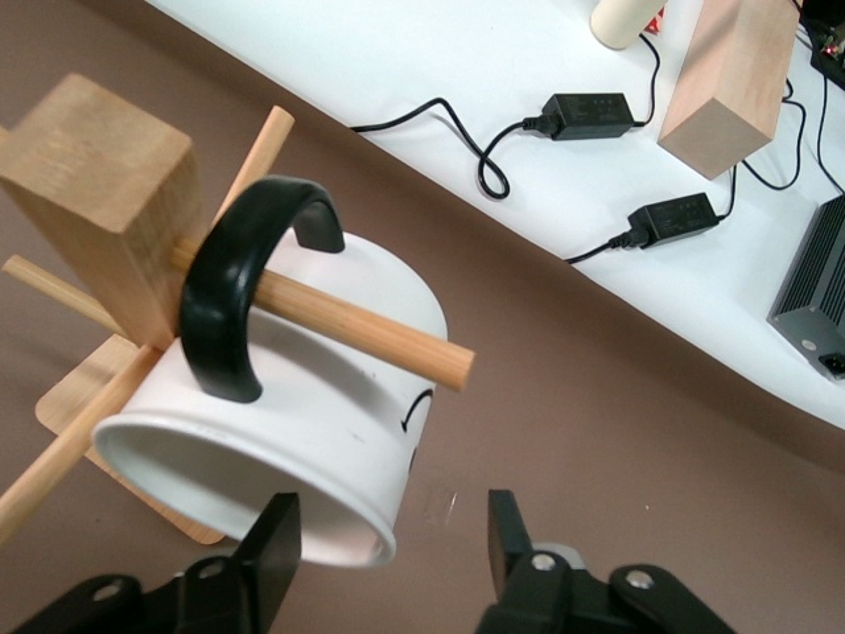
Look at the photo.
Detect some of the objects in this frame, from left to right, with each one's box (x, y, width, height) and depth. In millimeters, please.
wooden block: [0, 75, 206, 274], 95 mm
wooden mug rack: [0, 75, 474, 469], 95 mm
wooden block: [36, 335, 187, 209], 358 mm
white mug: [94, 222, 352, 345], 134 mm
black power adapter: [543, 94, 92, 46], 589 mm
black power adapter: [628, 193, 92, 55], 589 mm
wooden block: [659, 0, 140, 180], 588 mm
gray metal power supply: [768, 195, 77, 184], 598 mm

